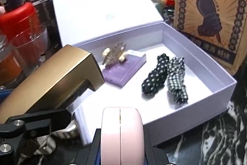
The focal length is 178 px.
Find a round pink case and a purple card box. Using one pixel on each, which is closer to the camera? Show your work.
Round pink case: pixel (122, 147), depth ~ 7.9 cm
Purple card box: pixel (125, 69), depth ~ 32.9 cm
Comparison: 7.9 < 32.9
Closer to the camera: round pink case
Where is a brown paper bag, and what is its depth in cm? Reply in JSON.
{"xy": [214, 5], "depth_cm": 25.5}
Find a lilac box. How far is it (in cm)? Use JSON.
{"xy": [196, 118], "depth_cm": 22.8}
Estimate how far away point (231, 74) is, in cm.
30.0
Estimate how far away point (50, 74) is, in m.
0.138
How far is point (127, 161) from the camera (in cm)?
7.7
